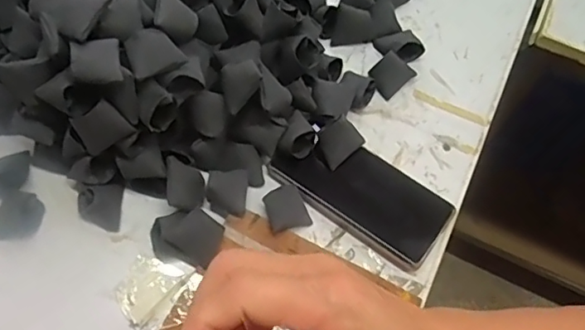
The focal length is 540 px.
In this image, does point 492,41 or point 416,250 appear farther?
point 492,41

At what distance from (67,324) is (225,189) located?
0.165 meters

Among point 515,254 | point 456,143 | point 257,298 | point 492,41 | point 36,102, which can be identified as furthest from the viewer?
point 515,254

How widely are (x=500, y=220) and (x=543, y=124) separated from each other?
0.279 m

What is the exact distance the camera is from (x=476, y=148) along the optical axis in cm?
52.2

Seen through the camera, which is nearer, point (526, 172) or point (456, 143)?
point (456, 143)

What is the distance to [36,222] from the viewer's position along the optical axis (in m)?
0.461

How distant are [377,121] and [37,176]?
1.048ft

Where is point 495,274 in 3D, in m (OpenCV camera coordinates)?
(0.466, 0.251, 1.233)

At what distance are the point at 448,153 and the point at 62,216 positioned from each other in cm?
35.8

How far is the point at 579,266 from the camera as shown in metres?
1.059

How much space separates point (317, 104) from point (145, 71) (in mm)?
167

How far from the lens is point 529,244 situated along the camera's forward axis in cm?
109.2

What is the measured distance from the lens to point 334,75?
552 millimetres

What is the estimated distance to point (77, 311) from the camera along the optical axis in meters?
0.434

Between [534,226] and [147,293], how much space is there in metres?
0.861

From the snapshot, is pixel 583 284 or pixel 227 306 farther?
pixel 583 284

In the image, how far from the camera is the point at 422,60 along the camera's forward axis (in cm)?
56.7

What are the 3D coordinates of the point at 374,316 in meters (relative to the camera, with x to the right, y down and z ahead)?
(0.032, 0.059, 0.212)

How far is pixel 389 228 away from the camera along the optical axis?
0.464 meters

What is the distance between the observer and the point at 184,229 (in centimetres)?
44.2

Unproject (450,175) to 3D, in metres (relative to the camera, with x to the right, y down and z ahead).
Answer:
(0.150, 0.010, 0.511)

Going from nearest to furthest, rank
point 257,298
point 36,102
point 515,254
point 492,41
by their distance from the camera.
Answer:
point 257,298
point 36,102
point 492,41
point 515,254
